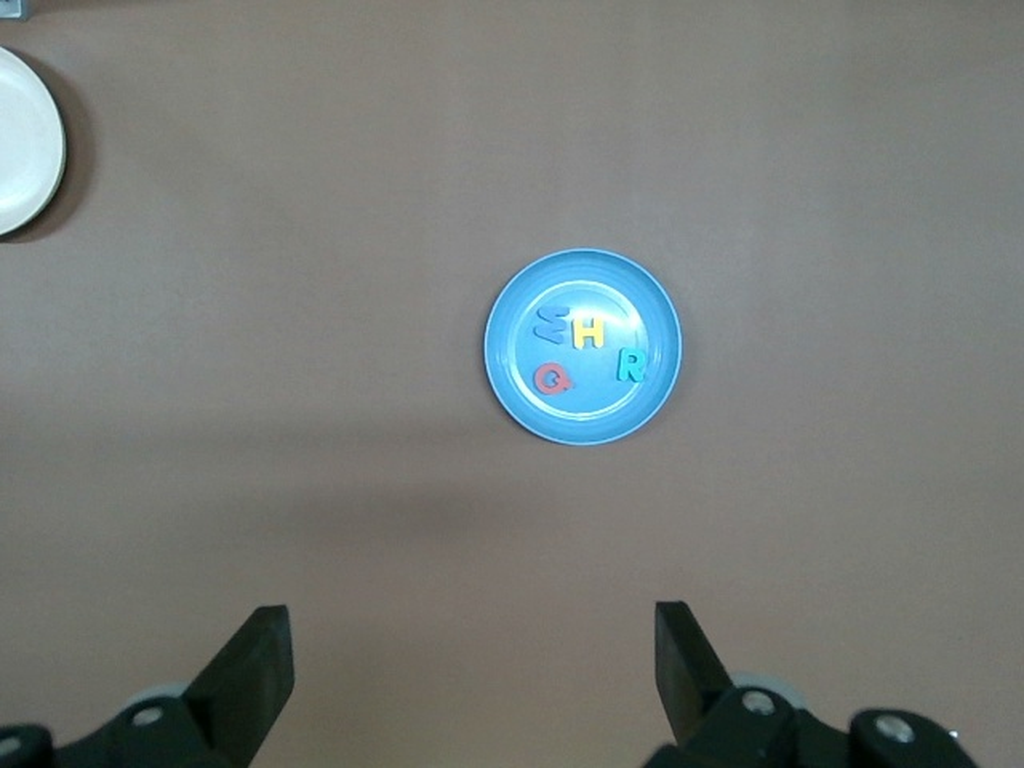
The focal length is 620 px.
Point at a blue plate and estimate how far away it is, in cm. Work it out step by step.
Pixel: (584, 335)
Endpoints: (485, 347), (682, 347)
Size in the image = 682 − 485 = 197 px
Physical size ≈ 19.8 cm
Depth = focal length × physical size / size in the image = 620 × 19.8 / 197 = 62.3 cm
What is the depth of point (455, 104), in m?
0.632
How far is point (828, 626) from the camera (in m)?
0.661
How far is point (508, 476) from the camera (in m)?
0.658
